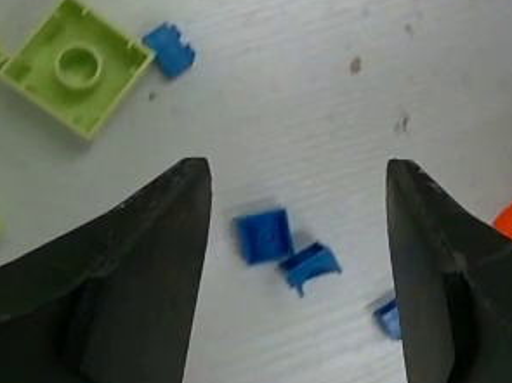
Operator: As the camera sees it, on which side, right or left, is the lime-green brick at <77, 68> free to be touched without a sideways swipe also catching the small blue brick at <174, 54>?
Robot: Left
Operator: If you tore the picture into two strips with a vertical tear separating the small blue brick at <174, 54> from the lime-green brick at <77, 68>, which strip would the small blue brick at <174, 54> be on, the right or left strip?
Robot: Right
